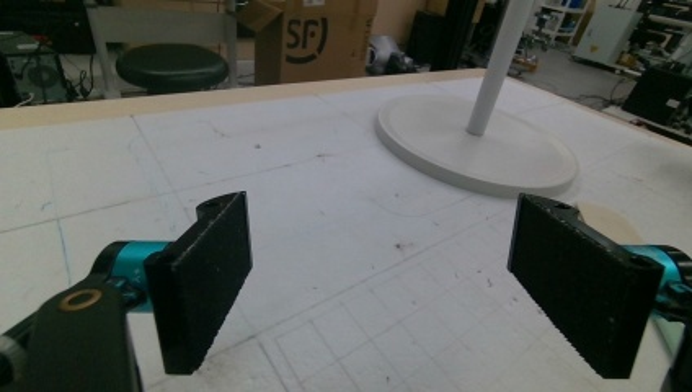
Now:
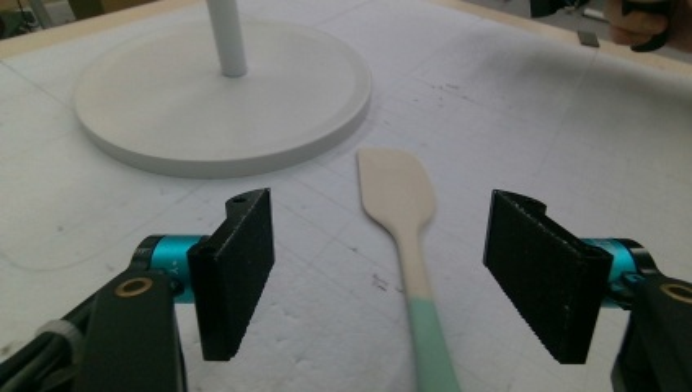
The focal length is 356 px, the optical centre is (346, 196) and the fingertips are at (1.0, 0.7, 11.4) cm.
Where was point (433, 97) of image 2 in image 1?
[622, 182]
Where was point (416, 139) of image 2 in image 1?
[617, 207]
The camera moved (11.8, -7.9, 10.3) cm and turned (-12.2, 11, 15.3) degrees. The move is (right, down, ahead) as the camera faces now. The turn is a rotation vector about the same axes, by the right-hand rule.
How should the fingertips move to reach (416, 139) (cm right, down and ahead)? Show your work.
Match in image 1: (617, 207)
Lens distortion: small
Corrected for the turn = (617, 207) rotated by (12.2, -11, -15.3) degrees = (514, 76)
Parallax in x = 514 - 416 = 98 px
Pixels from centre = 514 - 346 = 168 px
Depth = (focal length * move right - pixels from centre * move ahead) / parallax = (356 * 11.8 - 168 * 10.3) / 98 = (4200.8 - 1730.4) / 98 = 2470.4 / 98 = 25.2 cm
Right of the camera = (x - centre x) * depth / focal length = (416 - 346) * 25.2 / 356 = 5.0 cm
Down from the camera = (y - centre y) * depth / focal length = (139 - 196) * 25.2 / 356 = -4.0 cm
Offset = (right, down, depth) - fingertips = (5.0, -4.0, 25.2) - (1.0, 0.7, 11.4) = (4.0, -4.7, 13.8) cm
Between the fingers? no
